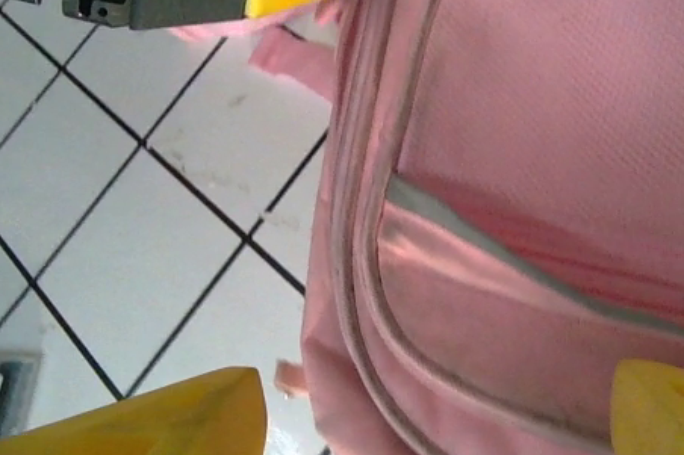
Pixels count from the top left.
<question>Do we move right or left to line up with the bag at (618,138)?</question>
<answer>right</answer>
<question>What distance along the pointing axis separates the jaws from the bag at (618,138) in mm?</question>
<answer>87mm</answer>
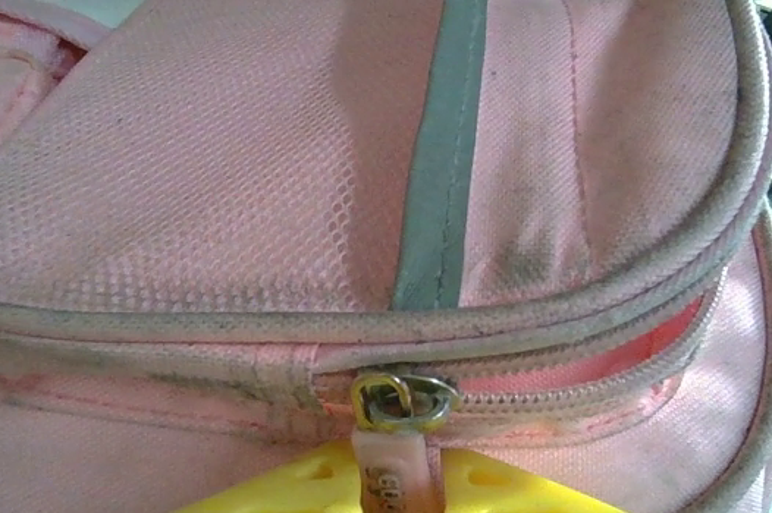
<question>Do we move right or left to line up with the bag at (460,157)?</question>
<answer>right</answer>
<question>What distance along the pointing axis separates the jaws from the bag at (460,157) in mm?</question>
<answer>27mm</answer>
